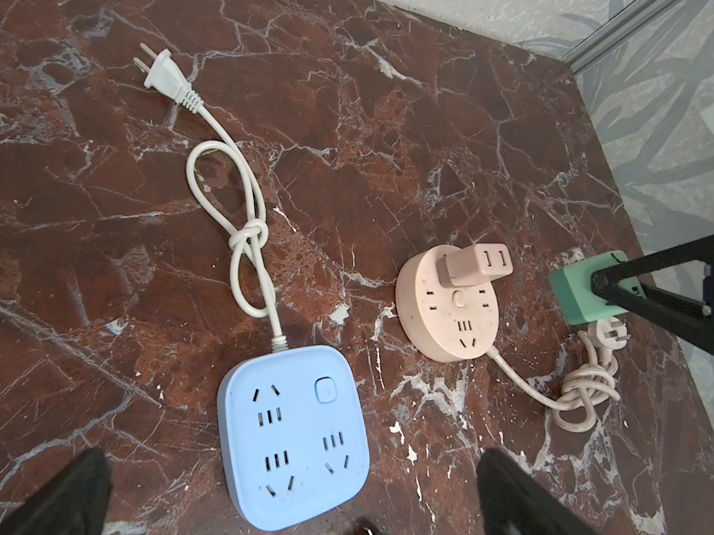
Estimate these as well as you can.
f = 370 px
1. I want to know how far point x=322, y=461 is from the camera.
Somewhere near 9.6 inches.
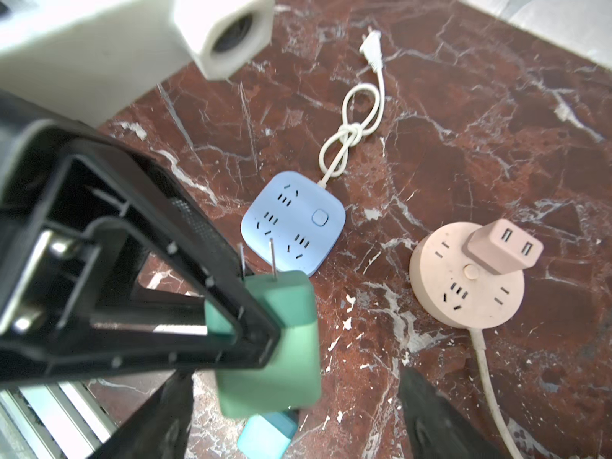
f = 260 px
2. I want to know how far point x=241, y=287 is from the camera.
Somewhere near 3.3 inches.
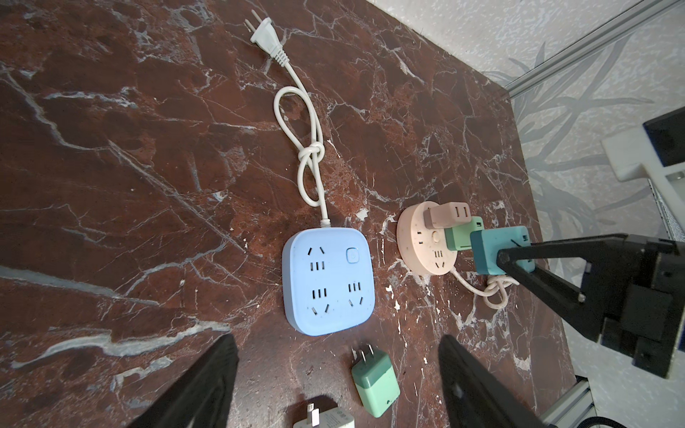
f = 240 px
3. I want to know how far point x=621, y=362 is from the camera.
Somewhere near 20.5 inches.
